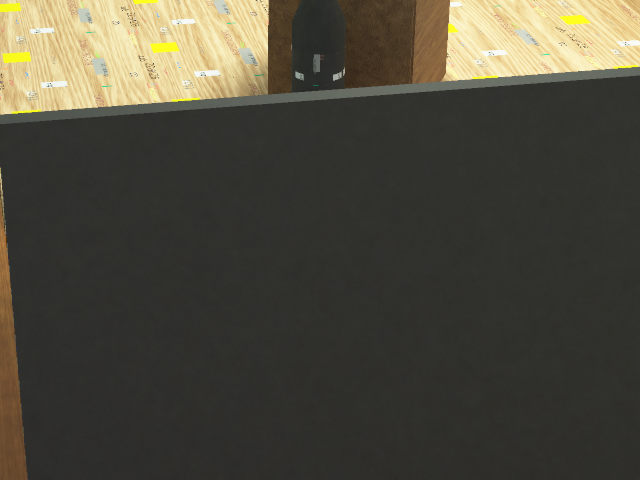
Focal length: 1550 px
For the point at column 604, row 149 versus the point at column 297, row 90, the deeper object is the point at column 297, row 90.
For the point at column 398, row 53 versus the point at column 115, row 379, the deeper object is the point at column 398, row 53.
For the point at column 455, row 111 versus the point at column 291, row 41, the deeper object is the point at column 291, row 41.
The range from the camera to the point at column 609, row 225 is 1.47m.
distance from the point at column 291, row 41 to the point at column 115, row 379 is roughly 0.96m
